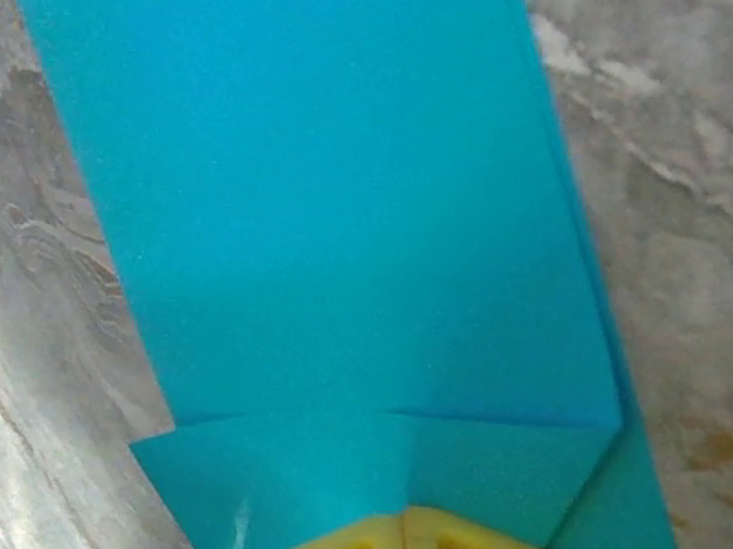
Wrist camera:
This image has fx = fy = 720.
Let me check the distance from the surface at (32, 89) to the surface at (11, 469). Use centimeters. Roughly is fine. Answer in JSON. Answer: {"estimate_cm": 20}
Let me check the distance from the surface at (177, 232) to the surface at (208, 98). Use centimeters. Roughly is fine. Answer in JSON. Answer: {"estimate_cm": 3}
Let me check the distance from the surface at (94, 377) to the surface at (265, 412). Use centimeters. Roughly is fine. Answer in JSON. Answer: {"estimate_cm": 8}
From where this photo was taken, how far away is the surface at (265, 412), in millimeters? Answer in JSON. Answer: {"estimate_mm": 117}
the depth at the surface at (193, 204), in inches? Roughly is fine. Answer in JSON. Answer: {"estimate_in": 5}
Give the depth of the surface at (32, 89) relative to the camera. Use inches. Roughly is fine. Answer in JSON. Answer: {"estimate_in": 6}
